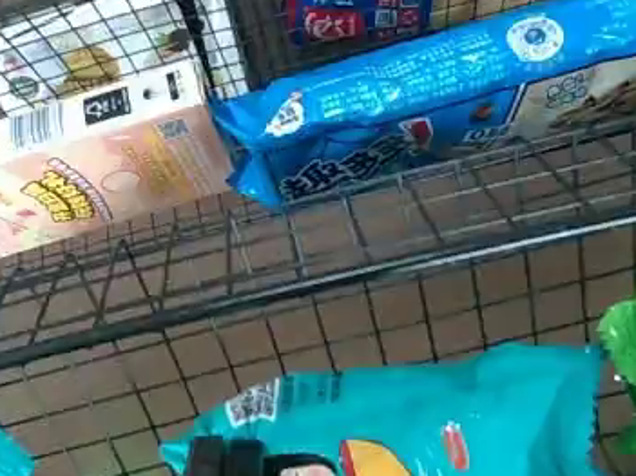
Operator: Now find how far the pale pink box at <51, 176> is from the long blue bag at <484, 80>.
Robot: 19.3 cm
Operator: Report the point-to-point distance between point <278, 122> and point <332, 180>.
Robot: 4.6 cm
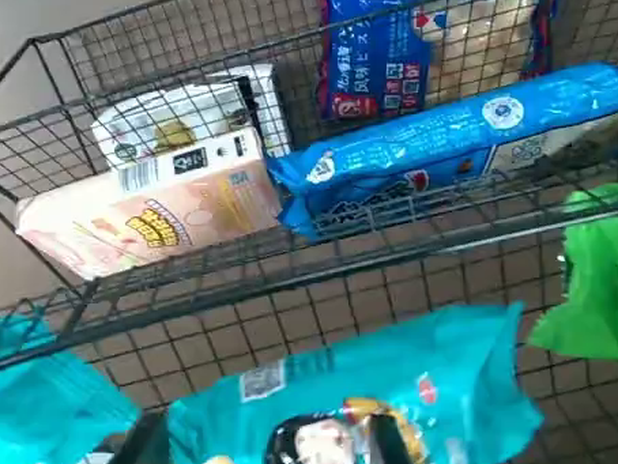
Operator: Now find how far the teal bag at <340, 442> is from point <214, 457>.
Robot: 3.9 cm
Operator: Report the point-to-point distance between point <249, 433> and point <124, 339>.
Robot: 47.3 cm
